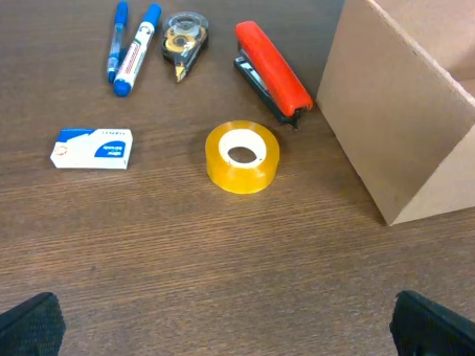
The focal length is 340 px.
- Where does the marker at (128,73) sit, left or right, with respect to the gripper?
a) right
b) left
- b
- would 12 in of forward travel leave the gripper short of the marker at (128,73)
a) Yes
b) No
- b
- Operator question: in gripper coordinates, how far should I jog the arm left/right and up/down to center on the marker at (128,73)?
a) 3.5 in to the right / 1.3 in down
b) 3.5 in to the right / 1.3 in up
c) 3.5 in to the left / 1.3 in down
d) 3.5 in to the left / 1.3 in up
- d
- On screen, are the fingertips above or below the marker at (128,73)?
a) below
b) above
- a
